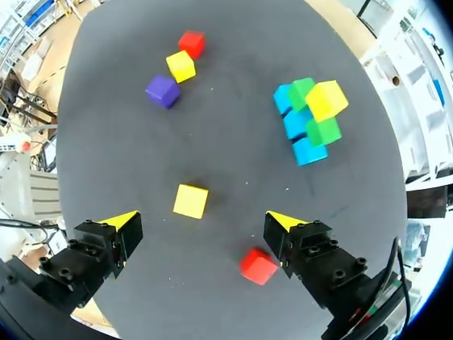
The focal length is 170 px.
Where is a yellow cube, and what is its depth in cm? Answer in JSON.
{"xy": [190, 200], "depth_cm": 16.7}
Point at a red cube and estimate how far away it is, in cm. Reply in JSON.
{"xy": [258, 266], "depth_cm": 14.8}
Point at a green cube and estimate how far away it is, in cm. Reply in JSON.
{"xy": [325, 132], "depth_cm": 14.8}
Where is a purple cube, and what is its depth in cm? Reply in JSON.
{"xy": [164, 90], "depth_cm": 19.6}
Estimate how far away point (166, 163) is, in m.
0.207
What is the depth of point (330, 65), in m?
0.231
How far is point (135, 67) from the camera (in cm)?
24.3
